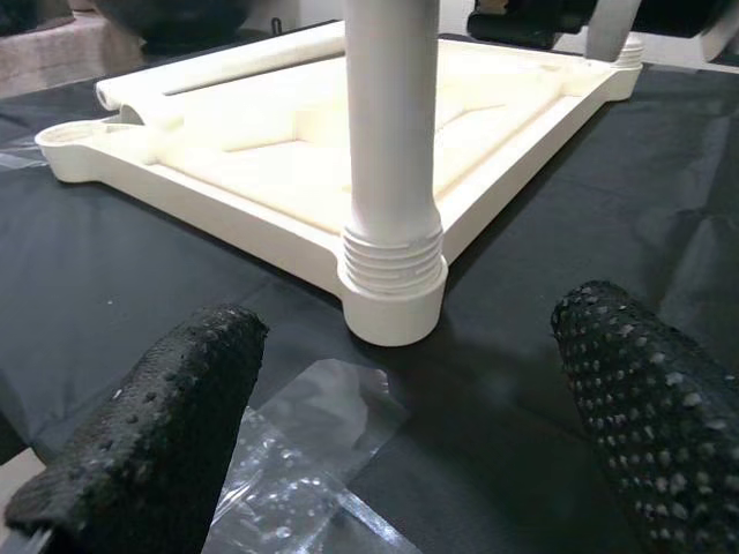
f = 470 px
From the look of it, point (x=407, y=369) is 22.4 centimetres from the camera.
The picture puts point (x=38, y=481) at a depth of 5.6 centimetres.
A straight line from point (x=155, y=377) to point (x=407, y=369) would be 16.7 centimetres long.
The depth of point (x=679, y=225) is 32.0 centimetres.
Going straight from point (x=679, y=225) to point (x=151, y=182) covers 37.8 centimetres.
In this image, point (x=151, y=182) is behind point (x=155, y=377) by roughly 28.0 centimetres.
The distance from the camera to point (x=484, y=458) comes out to 18.7 centimetres.
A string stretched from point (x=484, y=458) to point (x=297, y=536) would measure 7.7 centimetres.
